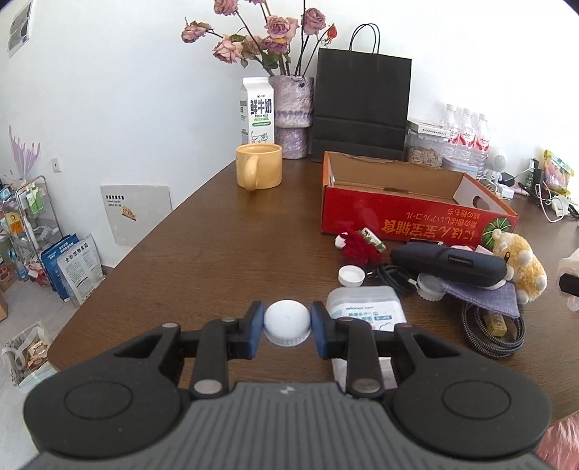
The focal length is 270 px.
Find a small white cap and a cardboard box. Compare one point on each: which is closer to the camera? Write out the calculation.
Small white cap: at (286, 320), depth ≈ 12.0 cm
Cardboard box: at (402, 201), depth ≈ 33.8 cm
Depths: 12.0 < 33.8
Closer: small white cap
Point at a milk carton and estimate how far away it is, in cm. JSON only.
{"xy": [256, 105], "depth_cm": 62.2}
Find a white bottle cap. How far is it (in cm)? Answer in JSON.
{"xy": [429, 286], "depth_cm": 27.2}
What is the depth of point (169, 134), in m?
0.87
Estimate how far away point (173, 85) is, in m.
0.77
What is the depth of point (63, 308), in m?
1.09
